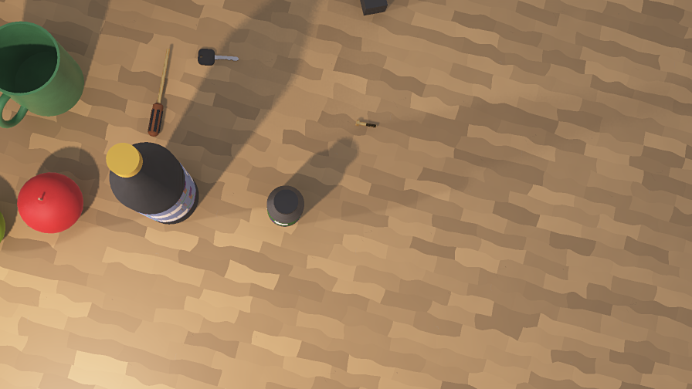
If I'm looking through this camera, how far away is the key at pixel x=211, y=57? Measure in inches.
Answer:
38 inches.
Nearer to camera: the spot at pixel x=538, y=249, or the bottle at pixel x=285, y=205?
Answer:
The bottle at pixel x=285, y=205.
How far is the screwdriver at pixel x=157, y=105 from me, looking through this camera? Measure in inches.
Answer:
37 inches.
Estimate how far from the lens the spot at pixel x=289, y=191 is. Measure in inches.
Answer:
34 inches.
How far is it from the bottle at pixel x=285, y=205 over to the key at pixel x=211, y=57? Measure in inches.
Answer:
10 inches.
